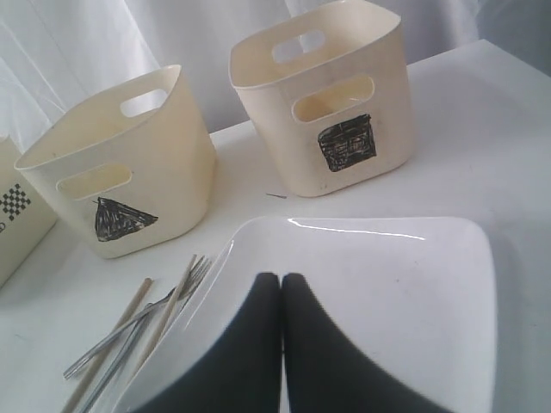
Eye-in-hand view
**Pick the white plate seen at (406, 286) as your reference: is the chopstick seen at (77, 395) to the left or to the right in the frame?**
Left

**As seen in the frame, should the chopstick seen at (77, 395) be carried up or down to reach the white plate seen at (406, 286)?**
Up

